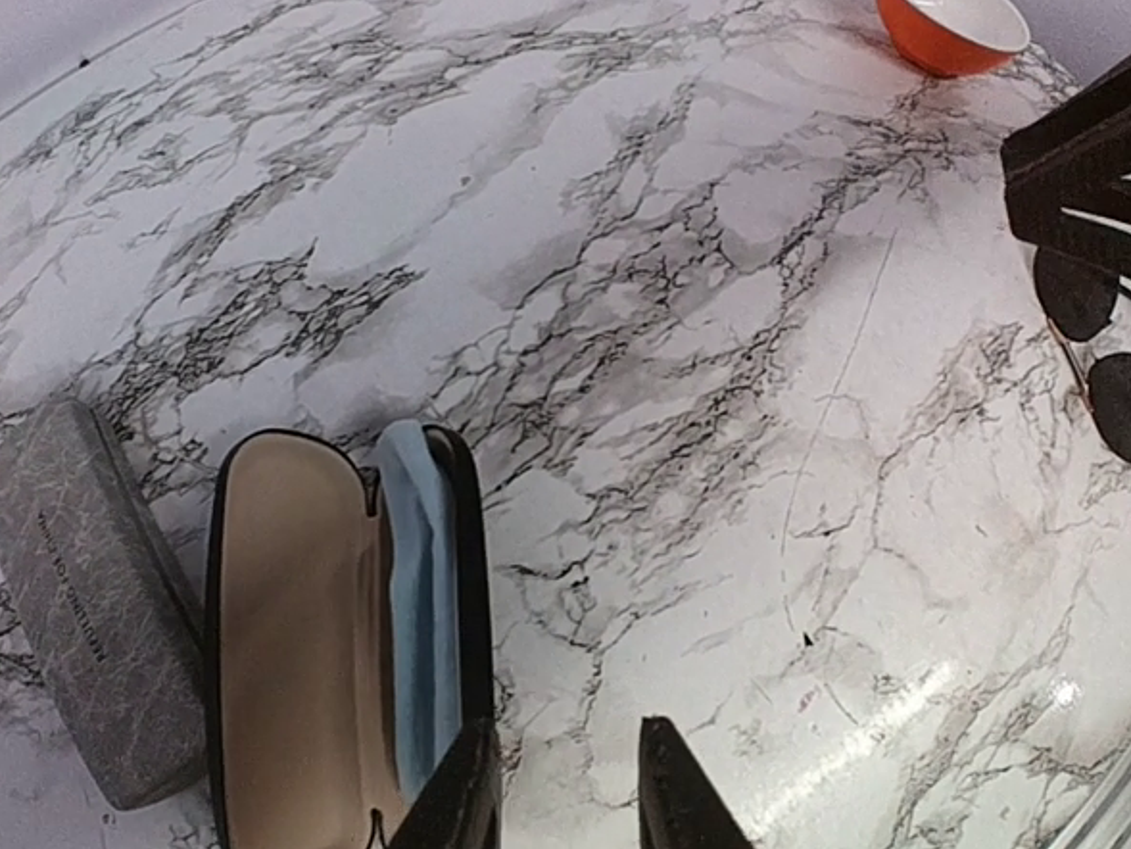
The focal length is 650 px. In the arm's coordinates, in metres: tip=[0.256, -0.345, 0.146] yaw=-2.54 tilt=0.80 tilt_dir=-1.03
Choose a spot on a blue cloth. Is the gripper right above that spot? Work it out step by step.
Blue cloth: pixel (417, 486)
Spot straight below the gripper: (547, 693)
Gap right in the picture ≈ -0.041 m
Gap up in the picture ≈ 0.067 m
Picture right, in the arm's axes = (cos(yaw), sin(yaw)) = (cos(-2.54), sin(-2.54)) = (-0.824, -0.566)
Picture up, in the arm's axes = (-sin(yaw), cos(yaw)) = (0.566, -0.824)
Move = gap right × picture right + gap up × picture up = -0.041 × (-0.824, -0.566) + 0.067 × (0.566, -0.824) = (0.072, -0.032) m
Goal = tip + move = (0.256, -0.345) + (0.072, -0.032) = (0.328, -0.377) m
Length of the move = √(0.072² + (-0.032)²) = 0.079 m
Lined up (within 0.02 m)? 0.079 ≥ 0.02, so no
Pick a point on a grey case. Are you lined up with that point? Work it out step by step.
Grey case: pixel (104, 606)
Spot straight below the gripper: (547, 693)
Gap right in the picture ≈ -0.158 m
Gap up in the picture ≈ 0.020 m
Picture right, in the arm's axes = (cos(yaw), sin(yaw)) = (cos(-2.54), sin(-2.54)) = (-0.824, -0.566)
Picture up, in the arm's axes = (-sin(yaw), cos(yaw)) = (0.566, -0.824)
Move = gap right × picture right + gap up × picture up = -0.158 × (-0.824, -0.566) + 0.020 × (0.566, -0.824) = (0.142, 0.073) m
Goal = tip + move = (0.256, -0.345) + (0.142, 0.073) = (0.398, -0.272) m
Length of the move = √(0.142² + 0.073²) = 0.160 m
Lined up (within 0.02 m)? 0.160 ≥ 0.02, so no
